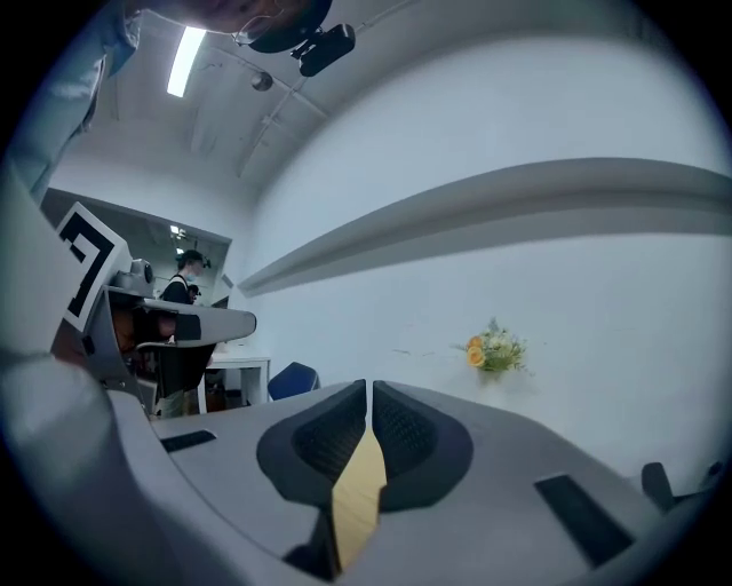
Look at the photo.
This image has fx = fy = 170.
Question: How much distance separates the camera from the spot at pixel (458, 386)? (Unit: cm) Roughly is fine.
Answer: 49 cm.

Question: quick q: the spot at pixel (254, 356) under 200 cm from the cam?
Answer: Yes.

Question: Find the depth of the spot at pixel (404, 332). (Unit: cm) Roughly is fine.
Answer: 65 cm.

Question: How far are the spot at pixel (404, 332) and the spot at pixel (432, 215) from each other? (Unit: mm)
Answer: 469 mm.

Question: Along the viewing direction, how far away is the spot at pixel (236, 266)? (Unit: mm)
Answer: 2227 mm.

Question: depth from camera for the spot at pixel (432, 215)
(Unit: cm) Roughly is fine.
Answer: 61 cm.

